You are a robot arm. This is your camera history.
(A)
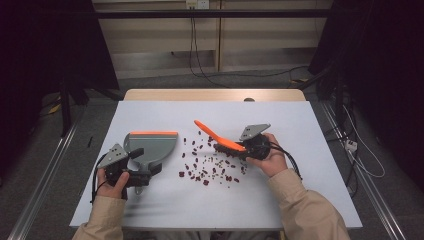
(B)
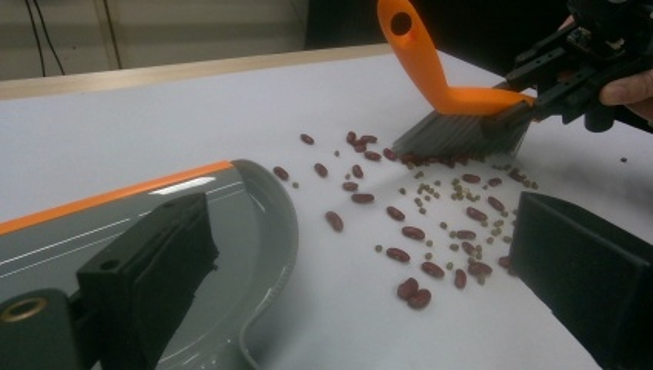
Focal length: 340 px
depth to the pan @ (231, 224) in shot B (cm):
22
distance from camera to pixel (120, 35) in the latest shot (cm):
122
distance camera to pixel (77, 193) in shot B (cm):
22
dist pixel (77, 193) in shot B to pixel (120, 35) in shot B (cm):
129
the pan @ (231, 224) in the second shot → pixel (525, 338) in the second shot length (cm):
19
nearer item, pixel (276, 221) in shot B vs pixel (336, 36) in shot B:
pixel (276, 221) in shot B
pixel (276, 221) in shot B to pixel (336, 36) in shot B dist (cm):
141
